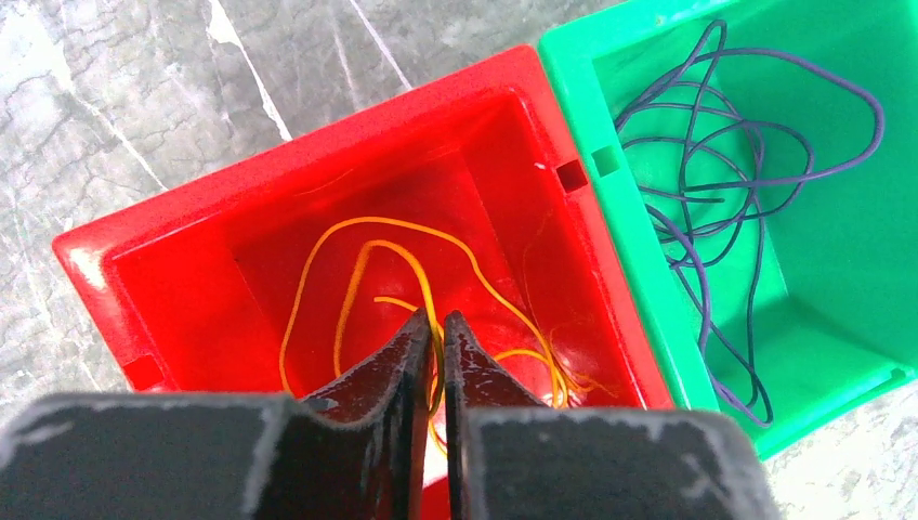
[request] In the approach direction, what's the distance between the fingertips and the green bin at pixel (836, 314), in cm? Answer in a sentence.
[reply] That'd be 3.2 centimeters.
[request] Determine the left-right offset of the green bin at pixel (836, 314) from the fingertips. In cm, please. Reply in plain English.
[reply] 17.2 centimeters right to line up with the green bin at pixel (836, 314).
